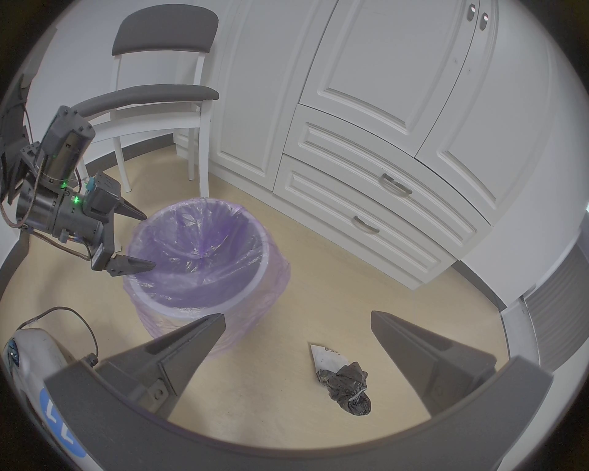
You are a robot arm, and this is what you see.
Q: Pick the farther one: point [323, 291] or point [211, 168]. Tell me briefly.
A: Point [211, 168], by depth.
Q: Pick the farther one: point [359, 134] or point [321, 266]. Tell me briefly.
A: Point [321, 266], by depth.
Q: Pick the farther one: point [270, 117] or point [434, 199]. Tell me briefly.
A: Point [270, 117], by depth.
